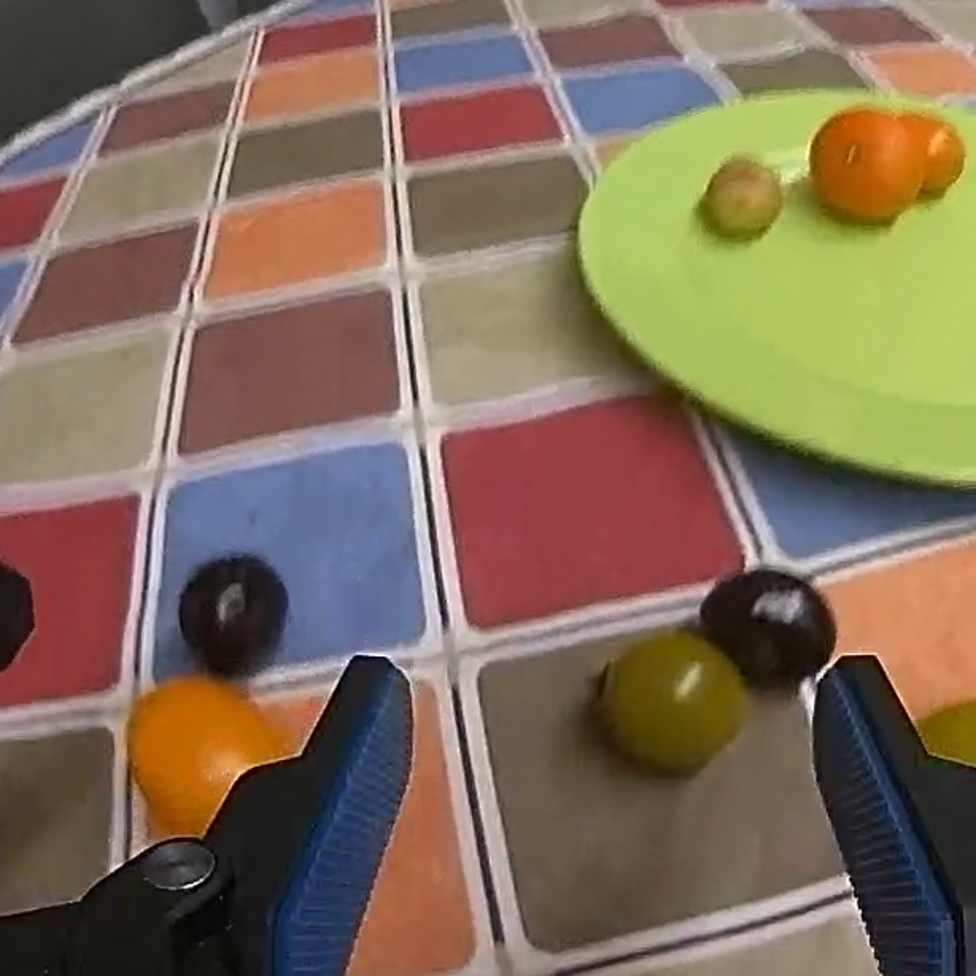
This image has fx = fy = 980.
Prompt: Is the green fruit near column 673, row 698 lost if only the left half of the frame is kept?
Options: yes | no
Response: yes

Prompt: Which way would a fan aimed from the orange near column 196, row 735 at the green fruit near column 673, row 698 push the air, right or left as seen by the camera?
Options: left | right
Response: right

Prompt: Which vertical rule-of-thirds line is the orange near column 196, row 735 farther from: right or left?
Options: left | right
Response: right

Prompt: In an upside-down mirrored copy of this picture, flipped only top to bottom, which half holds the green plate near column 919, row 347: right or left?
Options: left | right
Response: right

